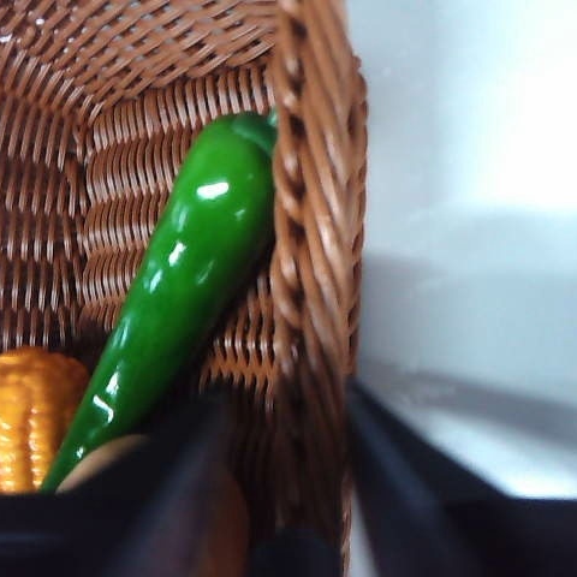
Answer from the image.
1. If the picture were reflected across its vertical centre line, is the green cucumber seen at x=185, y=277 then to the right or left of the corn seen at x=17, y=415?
left
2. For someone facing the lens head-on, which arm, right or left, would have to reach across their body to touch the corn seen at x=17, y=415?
left
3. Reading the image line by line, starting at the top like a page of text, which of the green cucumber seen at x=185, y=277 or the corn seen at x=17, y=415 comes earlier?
the green cucumber
